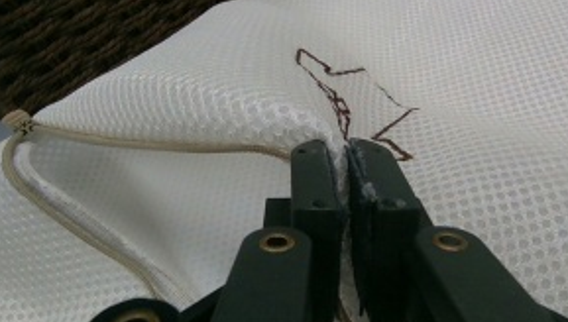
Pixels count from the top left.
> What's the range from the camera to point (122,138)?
Around 154 mm.
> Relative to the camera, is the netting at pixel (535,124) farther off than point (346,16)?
No.
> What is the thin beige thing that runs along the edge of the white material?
A cord or piped trim
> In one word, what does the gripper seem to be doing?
Grasping
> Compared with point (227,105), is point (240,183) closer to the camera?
No.
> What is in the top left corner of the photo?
It is a dark brown woven surface that looks like wicker.
